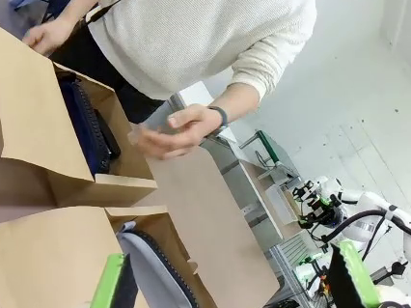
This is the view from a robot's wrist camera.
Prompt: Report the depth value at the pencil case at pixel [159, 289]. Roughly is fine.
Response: about 0.5 m

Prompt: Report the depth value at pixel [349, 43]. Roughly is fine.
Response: about 3.3 m

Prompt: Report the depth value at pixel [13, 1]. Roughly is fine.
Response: about 2.1 m

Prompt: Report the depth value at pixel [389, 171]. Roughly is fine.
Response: about 3.0 m

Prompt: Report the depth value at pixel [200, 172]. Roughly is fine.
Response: about 1.2 m

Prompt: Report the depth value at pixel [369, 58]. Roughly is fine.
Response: about 3.3 m

